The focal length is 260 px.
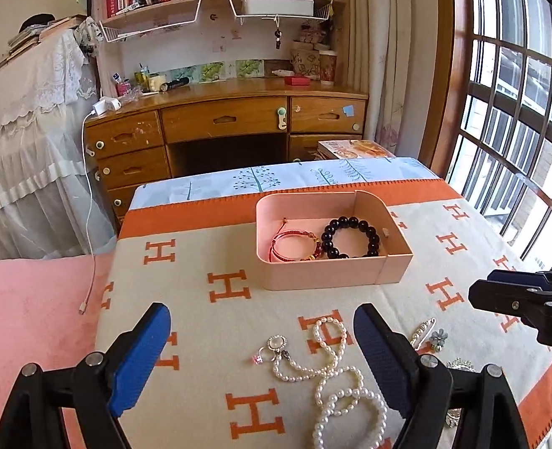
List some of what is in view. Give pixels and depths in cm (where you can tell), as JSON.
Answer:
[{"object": "pink open box", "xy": [319, 277], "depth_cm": 27.5}, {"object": "wooden desk", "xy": [227, 117], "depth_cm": 91.9}, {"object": "long pearl necklace", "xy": [338, 398]}, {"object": "red cord bracelet", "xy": [278, 244]}, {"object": "beige blanket", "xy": [194, 272], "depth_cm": 30.3}, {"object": "pink-stone ring", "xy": [259, 358]}]

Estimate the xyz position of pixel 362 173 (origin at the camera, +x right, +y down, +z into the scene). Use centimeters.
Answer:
(18.0, -10.6, 50.8)

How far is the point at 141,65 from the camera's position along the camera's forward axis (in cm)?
108.8

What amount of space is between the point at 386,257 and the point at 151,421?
288mm

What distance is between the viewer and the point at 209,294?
0.917 ft

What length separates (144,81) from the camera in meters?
1.079

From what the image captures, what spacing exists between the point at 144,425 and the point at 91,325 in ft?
0.948

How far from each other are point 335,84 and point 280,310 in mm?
1159

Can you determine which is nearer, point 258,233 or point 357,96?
point 258,233

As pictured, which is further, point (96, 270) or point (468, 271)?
point (96, 270)

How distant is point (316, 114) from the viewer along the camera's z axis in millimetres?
965

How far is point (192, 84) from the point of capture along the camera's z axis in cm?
119.1

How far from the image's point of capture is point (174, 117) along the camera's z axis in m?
0.876

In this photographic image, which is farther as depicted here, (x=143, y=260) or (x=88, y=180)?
(x=88, y=180)

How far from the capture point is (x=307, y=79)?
1007mm

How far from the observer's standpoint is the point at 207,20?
1.032 meters

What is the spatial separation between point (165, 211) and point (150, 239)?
0.220ft

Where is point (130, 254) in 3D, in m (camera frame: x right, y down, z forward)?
(-0.206, 0.041, 0.323)
